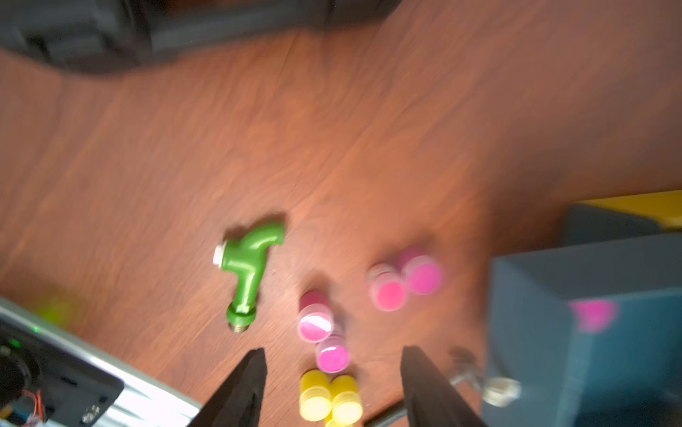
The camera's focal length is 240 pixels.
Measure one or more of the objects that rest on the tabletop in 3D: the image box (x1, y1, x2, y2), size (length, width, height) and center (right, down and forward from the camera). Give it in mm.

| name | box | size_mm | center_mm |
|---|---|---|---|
| green pipe fitting | [213, 223, 286, 332] | [103, 49, 25] | [-91, 49, 220] |
| pink cylinder | [399, 248, 444, 295] | [35, 31, 34] | [76, 50, 239] |
| pink cylinder | [368, 263, 408, 312] | [34, 32, 34] | [43, 66, 239] |
| pink cylinder | [297, 291, 334, 343] | [32, 31, 35] | [-26, 93, 237] |

